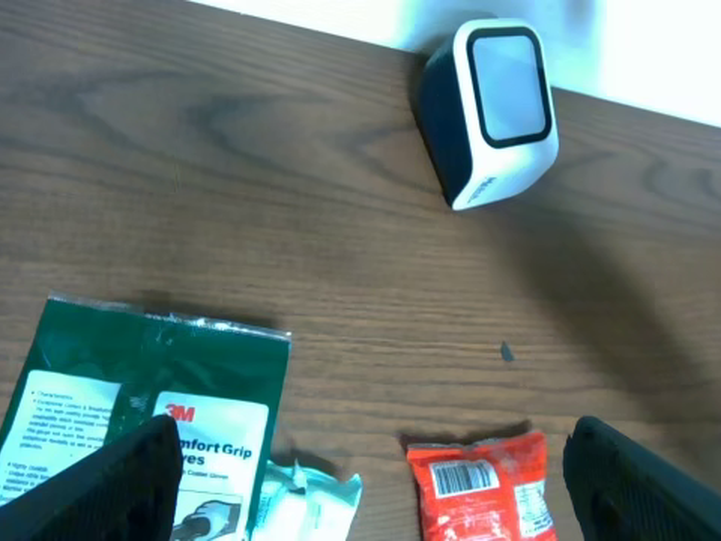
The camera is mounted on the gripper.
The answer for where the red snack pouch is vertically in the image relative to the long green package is down.
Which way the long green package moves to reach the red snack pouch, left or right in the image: right.
